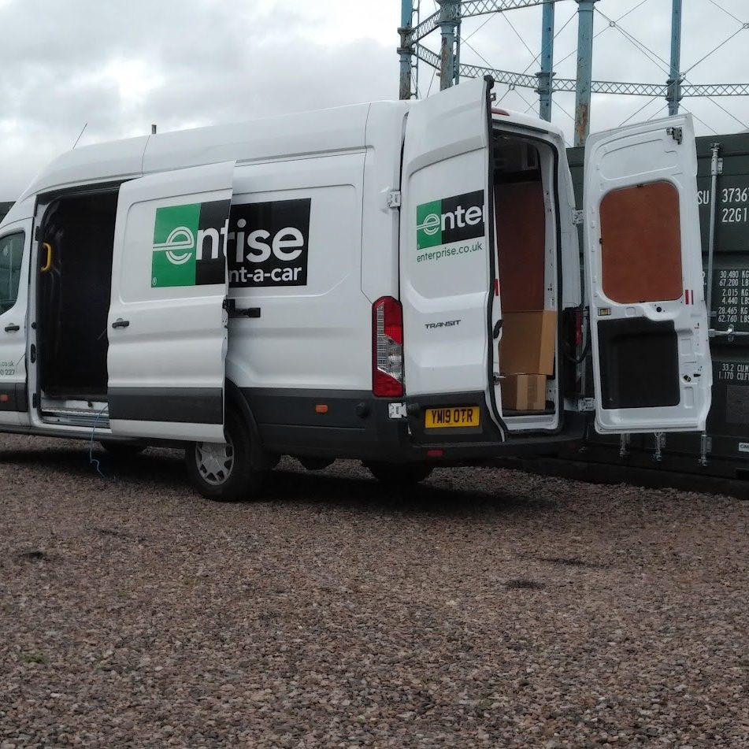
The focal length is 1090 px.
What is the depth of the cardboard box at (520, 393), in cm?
716.4
